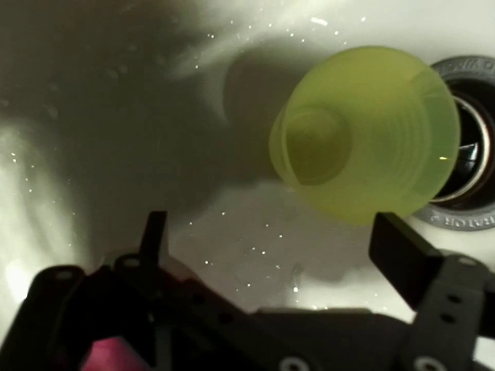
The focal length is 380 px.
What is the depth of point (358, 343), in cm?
8.6
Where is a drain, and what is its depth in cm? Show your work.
Pixel: (474, 222)
Opposite edges: (466, 230), (486, 56)
Size in pixels = √((486 − 466)² + (230 − 56)²) = 175 px
Real size ≈ 11.1 cm
Distance = focal length × real size / size in pixels = 380 × 11.1 / 175 = 24.1 cm
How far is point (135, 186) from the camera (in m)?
0.247
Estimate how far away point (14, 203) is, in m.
0.248
